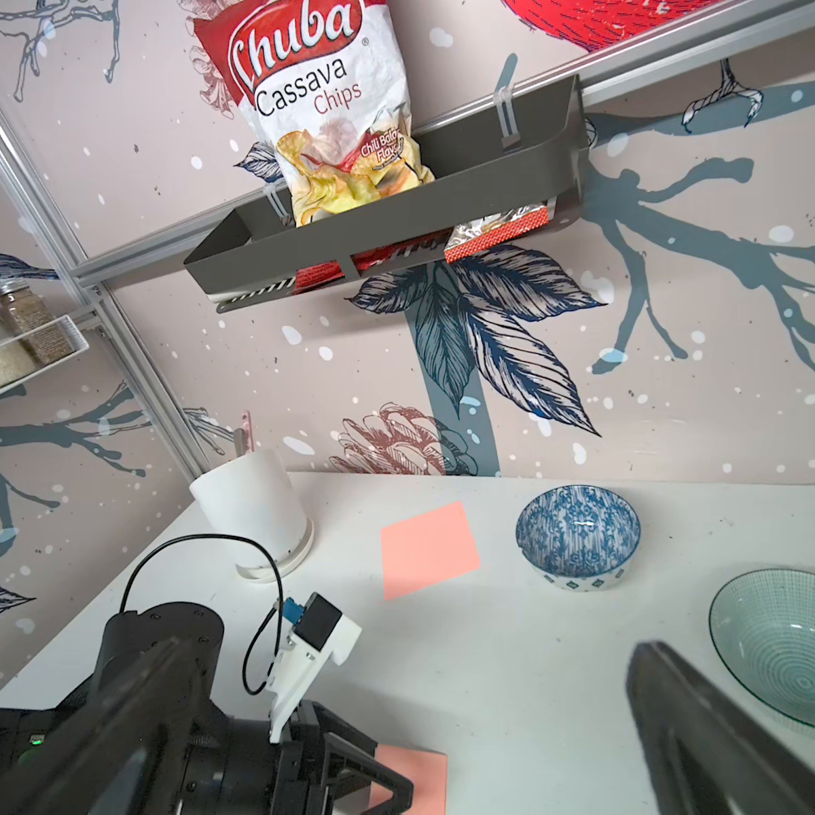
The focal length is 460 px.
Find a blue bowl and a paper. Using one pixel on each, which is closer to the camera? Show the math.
Blue bowl: pixel (576, 530), depth ~ 50.6 cm
Paper: pixel (430, 553), depth ~ 57.4 cm
Compare the depths: 50.6 < 57.4
Closer: blue bowl
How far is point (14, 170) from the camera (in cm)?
70.0
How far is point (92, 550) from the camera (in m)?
0.786
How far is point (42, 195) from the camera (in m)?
0.726
